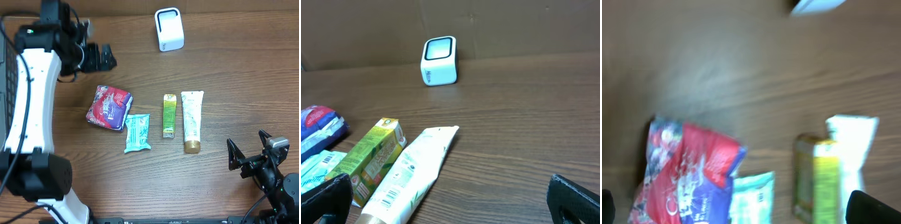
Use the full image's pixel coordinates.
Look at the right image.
**closest to fingertips? the red-and-blue packet @ (686,179) / the teal packet @ (751,205)
Use a full sentence.**
The fingertips lie closer to one of the red-and-blue packet @ (686,179) and the teal packet @ (751,205): the red-and-blue packet.

